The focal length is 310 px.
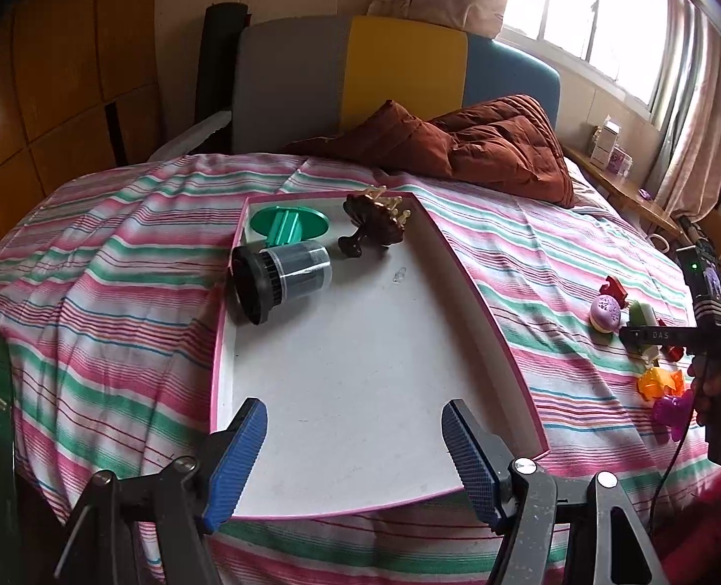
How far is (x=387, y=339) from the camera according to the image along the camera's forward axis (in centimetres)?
22.4

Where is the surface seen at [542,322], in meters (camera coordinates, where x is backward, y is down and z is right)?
(-0.260, 0.026, 0.176)

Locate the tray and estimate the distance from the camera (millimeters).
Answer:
(430, 330), 234 millimeters

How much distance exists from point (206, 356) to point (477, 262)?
0.28 metres

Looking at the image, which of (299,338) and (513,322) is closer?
(299,338)

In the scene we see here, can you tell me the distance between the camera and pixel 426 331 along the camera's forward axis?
0.23 meters

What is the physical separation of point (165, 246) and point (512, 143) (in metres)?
0.62

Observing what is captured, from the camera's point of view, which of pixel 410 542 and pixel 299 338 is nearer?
pixel 410 542

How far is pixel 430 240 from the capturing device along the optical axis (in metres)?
0.30

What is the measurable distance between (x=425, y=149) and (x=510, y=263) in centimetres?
22.3

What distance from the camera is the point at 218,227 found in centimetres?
32.0

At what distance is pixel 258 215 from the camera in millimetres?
279

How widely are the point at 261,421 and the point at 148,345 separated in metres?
0.17

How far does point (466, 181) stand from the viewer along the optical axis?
0.46m

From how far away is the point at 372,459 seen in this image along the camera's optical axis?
160mm

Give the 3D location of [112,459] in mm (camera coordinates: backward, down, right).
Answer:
(-130, 106, -165)

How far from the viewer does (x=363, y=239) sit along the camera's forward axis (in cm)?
30.7

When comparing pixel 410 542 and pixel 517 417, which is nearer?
pixel 410 542
